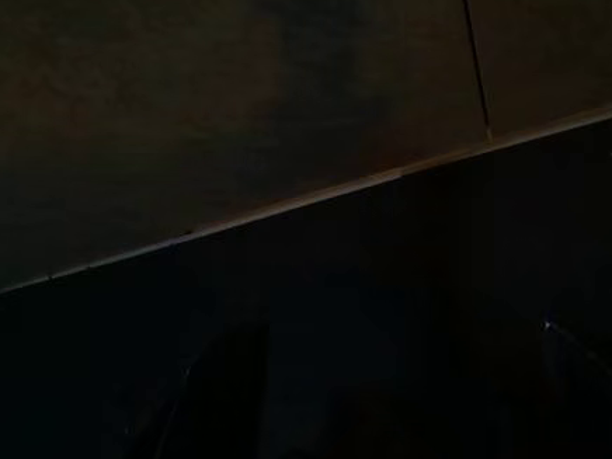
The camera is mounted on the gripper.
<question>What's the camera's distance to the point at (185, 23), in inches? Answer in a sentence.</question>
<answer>Measured from the camera, the point at (185, 23) is 13.7 in away.</answer>
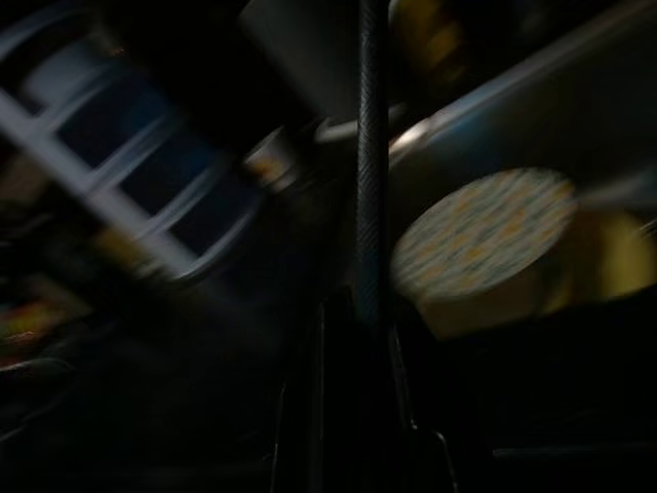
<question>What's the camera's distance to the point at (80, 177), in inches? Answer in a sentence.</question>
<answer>Measured from the camera, the point at (80, 177) is 24.7 in away.</answer>
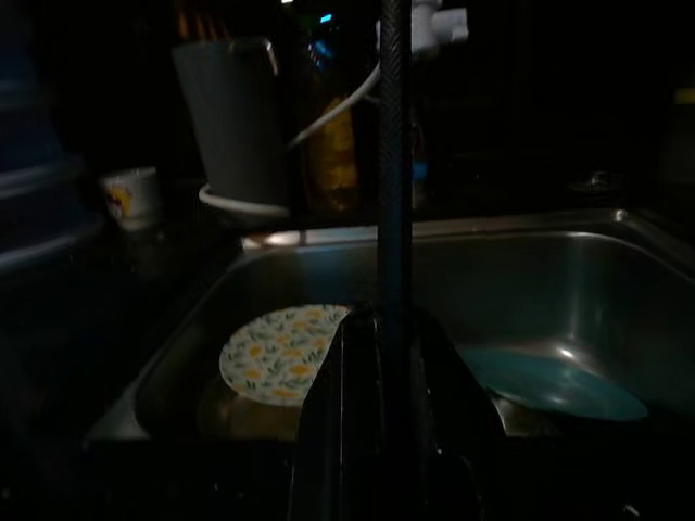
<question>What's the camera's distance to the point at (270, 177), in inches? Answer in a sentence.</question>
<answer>Measured from the camera, the point at (270, 177) is 24.2 in away.</answer>
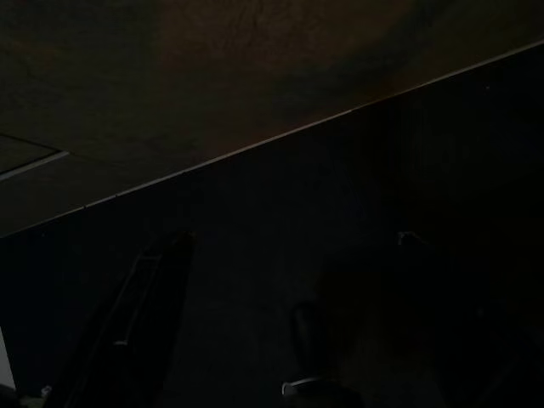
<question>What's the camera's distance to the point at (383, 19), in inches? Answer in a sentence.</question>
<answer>Measured from the camera, the point at (383, 19) is 13.2 in away.</answer>
